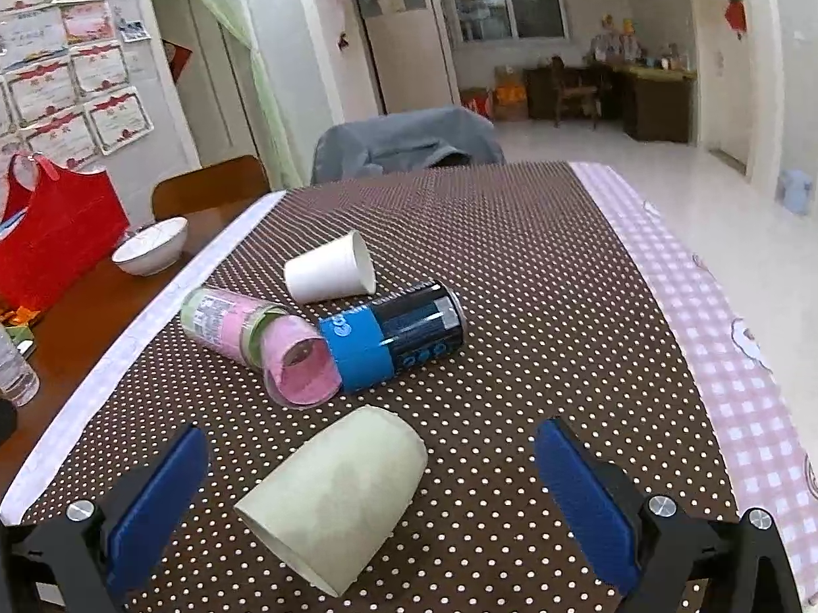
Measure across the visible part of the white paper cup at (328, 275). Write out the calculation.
Actual span ~ 6.0 cm
Opposite edges: (321, 245), (335, 299)
Apparent span = sqrt((335 - 321)**2 + (299 - 245)**2) = 56 px
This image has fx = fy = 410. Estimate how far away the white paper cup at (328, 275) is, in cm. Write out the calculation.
Distance = focal length * actual span / apparent span = 410 * 6.0 / 56 = 43.9 cm
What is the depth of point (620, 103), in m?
3.240
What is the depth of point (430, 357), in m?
0.327
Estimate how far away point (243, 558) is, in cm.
22.6
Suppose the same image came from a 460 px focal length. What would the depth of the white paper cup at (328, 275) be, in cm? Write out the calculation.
Distance = focal length * actual span / apparent span = 460 * 6.0 / 56 = 49.3 cm
